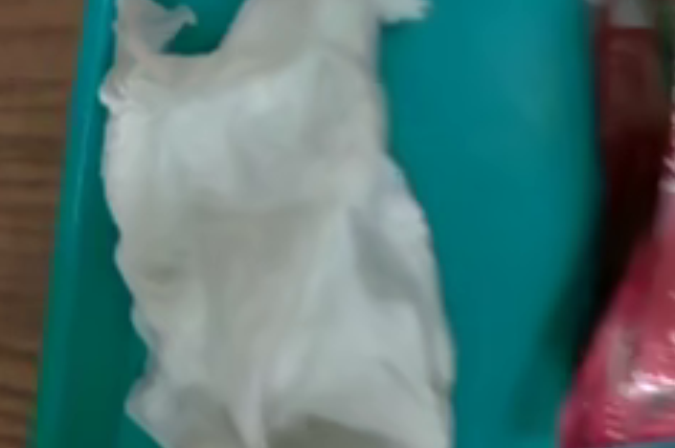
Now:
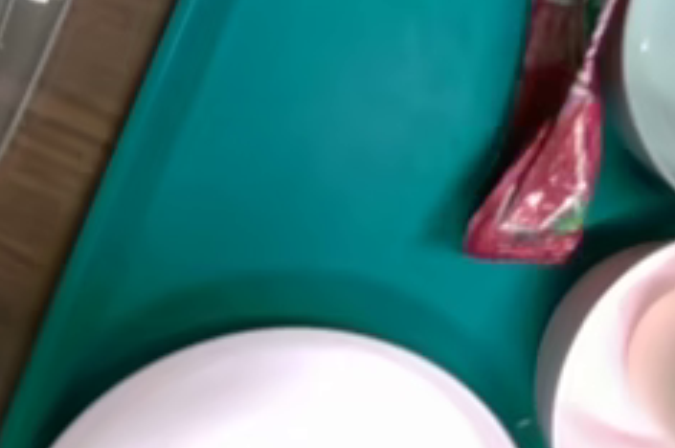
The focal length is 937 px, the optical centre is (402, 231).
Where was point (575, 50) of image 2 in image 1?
[661, 111]
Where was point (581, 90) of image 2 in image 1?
out of view
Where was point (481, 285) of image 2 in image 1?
out of view
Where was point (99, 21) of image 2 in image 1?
out of view
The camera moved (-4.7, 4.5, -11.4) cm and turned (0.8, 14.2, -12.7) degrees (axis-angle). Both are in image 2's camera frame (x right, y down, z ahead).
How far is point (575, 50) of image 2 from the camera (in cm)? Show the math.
Same point in image 1: (661, 111)
Lens distortion: small
Without the rotation = (661, 111) rotated by (-0.8, -14.2, 12.7) degrees = (442, 161)
Disparity in x = 442 - 575 = -133 px
Pixels from centre = 442 - 402 = 40 px
Depth = (focal length × move right - pixels from centre × move ahead) / disparity = (937 × (-4.7) - 40 × (-11.4)) / (-133) = (-4403.9 - (-456)) / (-133) = -3947.9 / (-133) = 29.7 cm
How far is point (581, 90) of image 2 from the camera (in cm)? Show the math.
Same point in image 1: out of view, so can't triangulate
Depth ≈ 29.3 cm
